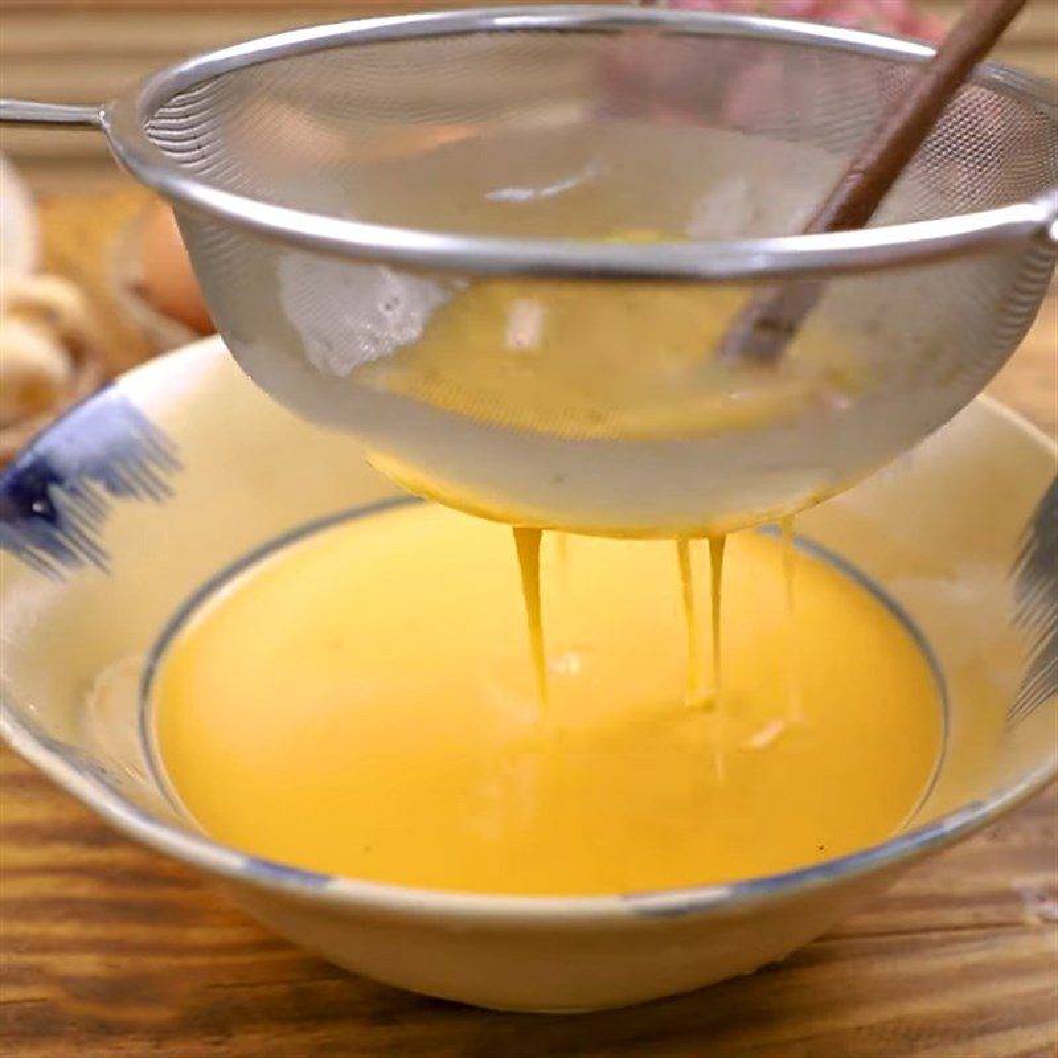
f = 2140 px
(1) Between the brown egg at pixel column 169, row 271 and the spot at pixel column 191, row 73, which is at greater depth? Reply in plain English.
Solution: Of the two, the brown egg at pixel column 169, row 271 and the spot at pixel column 191, row 73, the farther is the brown egg at pixel column 169, row 271.
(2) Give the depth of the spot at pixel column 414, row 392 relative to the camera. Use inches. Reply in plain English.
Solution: From where the picture was taken, the spot at pixel column 414, row 392 is about 17.9 inches away.
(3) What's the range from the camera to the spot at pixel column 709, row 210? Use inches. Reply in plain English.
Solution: The spot at pixel column 709, row 210 appears at a camera distance of 21.5 inches.
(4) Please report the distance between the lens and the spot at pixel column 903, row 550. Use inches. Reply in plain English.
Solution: The depth of the spot at pixel column 903, row 550 is 21.5 inches.
